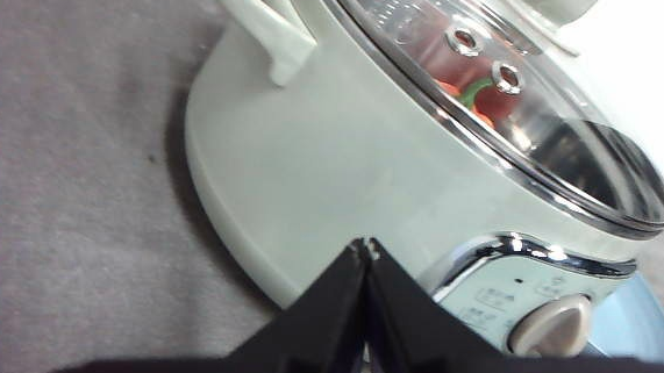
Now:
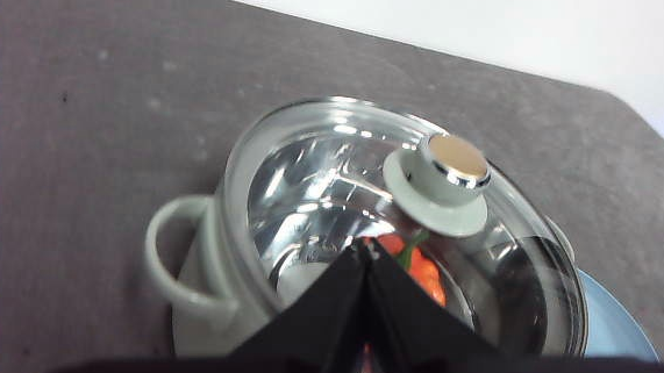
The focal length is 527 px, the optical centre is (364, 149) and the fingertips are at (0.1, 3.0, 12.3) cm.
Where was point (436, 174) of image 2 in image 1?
out of view
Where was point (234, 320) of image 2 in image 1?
[308, 62]
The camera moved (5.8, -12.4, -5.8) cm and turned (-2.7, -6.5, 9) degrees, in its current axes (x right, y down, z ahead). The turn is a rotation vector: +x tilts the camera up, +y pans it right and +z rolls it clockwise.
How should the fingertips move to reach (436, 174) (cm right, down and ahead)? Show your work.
Match in image 1: out of view, so can't triangulate
Depth: about 28.6 cm
Right of the camera = (x - centre x) * depth / focal length = (436 - 364) * 28.6 / 527 = 3.9 cm
Down from the camera = (y - centre y) * depth / focal length = (174 - 149) * 28.6 / 527 = 1.4 cm
Offset = (right, down, depth) - fingertips = (3.9, 1.4, 28.6) - (0.1, 3.0, 12.3) = (3.8, -1.6, 16.3) cm
Would closing now pinch that exact spot? no
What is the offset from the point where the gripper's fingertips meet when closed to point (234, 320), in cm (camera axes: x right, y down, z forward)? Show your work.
Match in image 1: (308, 62)
Lens distortion: small
Without the rotation = (308, 62) rotated by (2.7, 6.5, -9) degrees = (353, 42)
Shift in y = 42 - 320 = -278 px
Pixels from centre = 42 - 149 = -107 px
Depth = (focal length * move down - pixels from centre * move ahead) / shift = (527 * (-12.4) - (-107) * (-5.8)) / (-278) = (-6534.8 - 620.6) / (-278) = -7155.4 / (-278) = 25.7 cm
Right of the camera = (x - centre x) * depth / focal length = (234 - 364) * 25.7 / 527 = -6.3 cm
Down from the camera = (y - centre y) * depth / focal length = (320 - 149) * 25.7 / 527 = 8.3 cm
Offset = (right, down, depth) - fingertips = (-6.3, 8.3, 25.7) - (0.1, 3.0, 12.3) = (-6.4, 5.3, 13.4) cm
Would closing now pinch that exact spot? no
